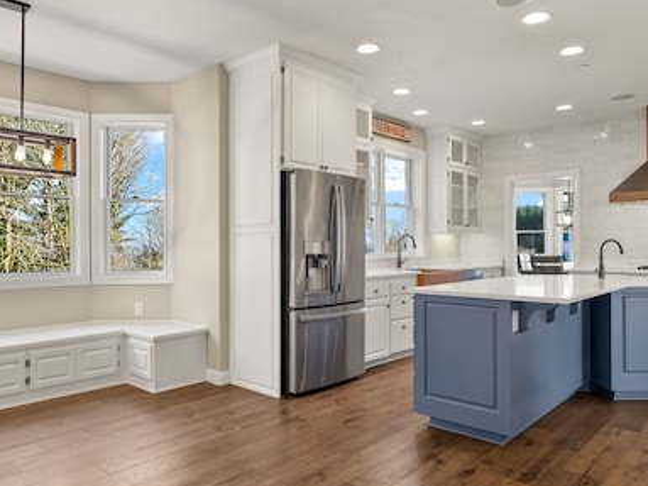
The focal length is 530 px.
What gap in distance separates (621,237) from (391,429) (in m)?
4.67

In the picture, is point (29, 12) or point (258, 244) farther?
point (258, 244)

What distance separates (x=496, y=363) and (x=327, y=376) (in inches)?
65.1

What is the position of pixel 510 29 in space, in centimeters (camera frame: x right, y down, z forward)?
(134, -154, 390)

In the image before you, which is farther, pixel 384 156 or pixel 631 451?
pixel 384 156

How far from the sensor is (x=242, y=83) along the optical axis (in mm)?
4477

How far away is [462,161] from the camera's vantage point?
24.2 ft

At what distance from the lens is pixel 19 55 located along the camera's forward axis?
416 cm

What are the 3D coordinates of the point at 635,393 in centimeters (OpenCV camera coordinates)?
(244, 119, 426)

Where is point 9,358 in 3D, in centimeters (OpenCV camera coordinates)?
(-236, 86, 380)

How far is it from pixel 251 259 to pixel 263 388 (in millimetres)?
1069

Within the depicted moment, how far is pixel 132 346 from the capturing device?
175 inches

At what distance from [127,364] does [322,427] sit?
199 centimetres

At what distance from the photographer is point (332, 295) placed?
4.54 m

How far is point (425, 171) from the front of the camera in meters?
7.20

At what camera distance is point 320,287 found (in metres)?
4.43

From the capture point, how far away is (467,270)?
654cm

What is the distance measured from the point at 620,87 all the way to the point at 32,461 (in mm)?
5897

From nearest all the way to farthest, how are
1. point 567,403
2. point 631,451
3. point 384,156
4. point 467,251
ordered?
point 631,451, point 567,403, point 384,156, point 467,251

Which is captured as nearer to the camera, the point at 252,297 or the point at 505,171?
the point at 252,297

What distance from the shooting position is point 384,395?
14.2ft

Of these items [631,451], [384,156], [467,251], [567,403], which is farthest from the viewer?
[467,251]

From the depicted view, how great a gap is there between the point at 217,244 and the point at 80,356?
145cm
